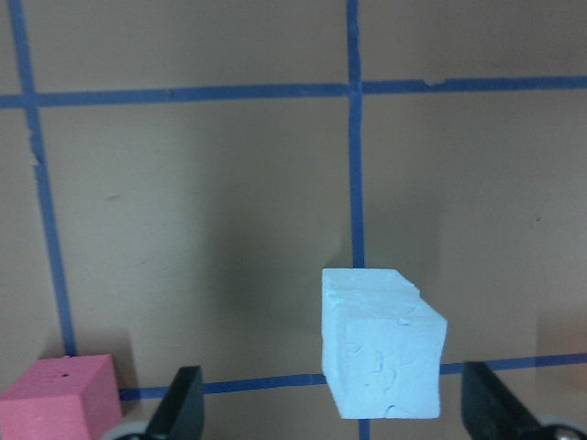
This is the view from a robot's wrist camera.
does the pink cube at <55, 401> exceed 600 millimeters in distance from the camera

Nope.

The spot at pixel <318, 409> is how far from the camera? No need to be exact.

About 371 millimeters.

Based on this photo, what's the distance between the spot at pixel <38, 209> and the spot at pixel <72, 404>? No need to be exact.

Looks like 146 millimeters.

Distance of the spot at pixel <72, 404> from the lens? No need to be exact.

Depth: 294 millimeters.

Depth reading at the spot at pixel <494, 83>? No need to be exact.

Approximately 333 millimeters.

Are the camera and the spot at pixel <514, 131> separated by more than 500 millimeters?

Nope.

